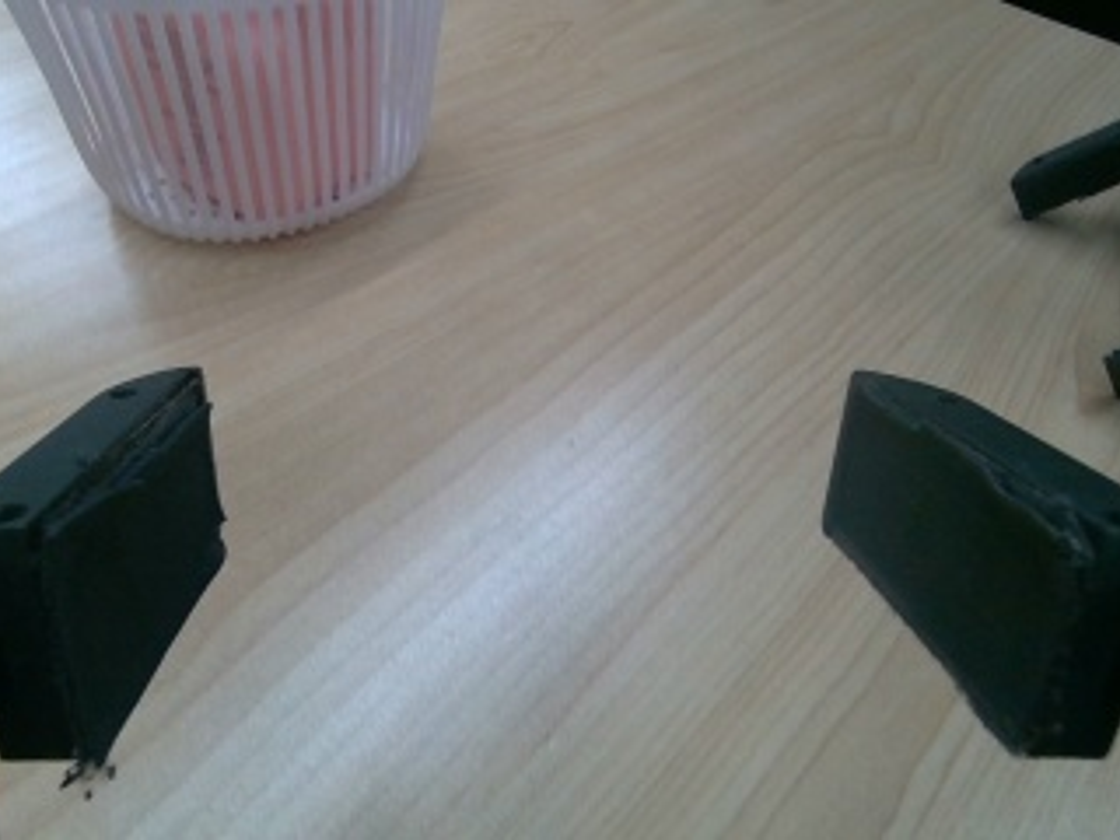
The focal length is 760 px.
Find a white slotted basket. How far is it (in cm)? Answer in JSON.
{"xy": [246, 103], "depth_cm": 22.3}
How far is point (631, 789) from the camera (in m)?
0.168
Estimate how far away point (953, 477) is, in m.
0.079
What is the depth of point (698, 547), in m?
0.206
